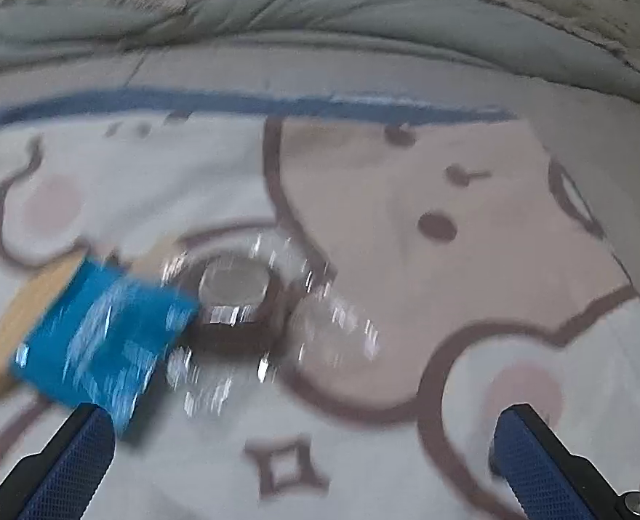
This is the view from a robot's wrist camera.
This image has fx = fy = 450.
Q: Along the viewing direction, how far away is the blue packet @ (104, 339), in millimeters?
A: 160
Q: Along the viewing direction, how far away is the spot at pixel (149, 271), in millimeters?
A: 215
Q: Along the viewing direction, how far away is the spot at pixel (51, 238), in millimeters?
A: 221
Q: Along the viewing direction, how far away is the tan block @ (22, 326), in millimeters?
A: 169
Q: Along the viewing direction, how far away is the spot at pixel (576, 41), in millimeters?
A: 555
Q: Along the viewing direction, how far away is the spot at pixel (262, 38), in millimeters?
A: 545
